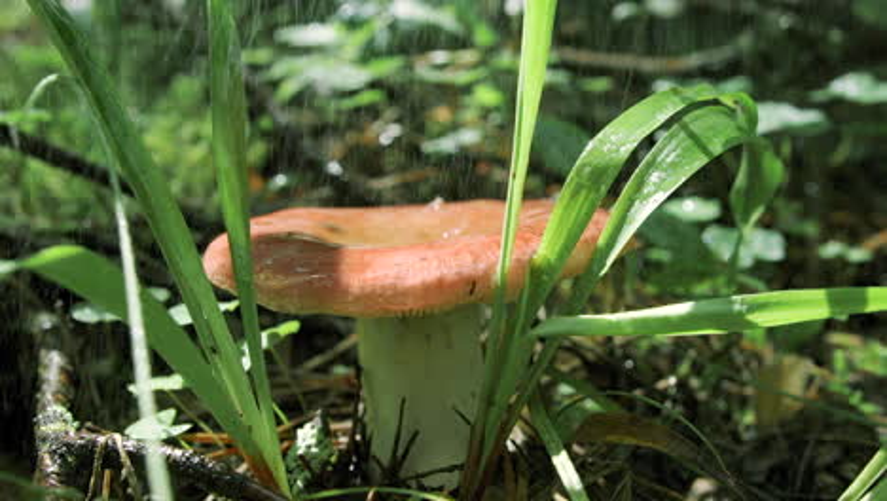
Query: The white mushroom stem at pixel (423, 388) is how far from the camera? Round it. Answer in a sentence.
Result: The camera is separated from the white mushroom stem at pixel (423, 388) by 0.31 m.
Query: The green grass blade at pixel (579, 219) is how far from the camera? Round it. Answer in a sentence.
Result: The camera is separated from the green grass blade at pixel (579, 219) by 0.26 m.
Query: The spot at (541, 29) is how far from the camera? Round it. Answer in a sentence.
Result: The camera is separated from the spot at (541, 29) by 0.25 m.
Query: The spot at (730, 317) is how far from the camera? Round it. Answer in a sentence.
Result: The camera is separated from the spot at (730, 317) by 0.25 m.
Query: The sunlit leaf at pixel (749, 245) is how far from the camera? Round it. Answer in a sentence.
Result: The camera is separated from the sunlit leaf at pixel (749, 245) by 0.40 m.
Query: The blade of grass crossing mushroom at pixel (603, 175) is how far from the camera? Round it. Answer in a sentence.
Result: The camera is separated from the blade of grass crossing mushroom at pixel (603, 175) by 0.27 m.
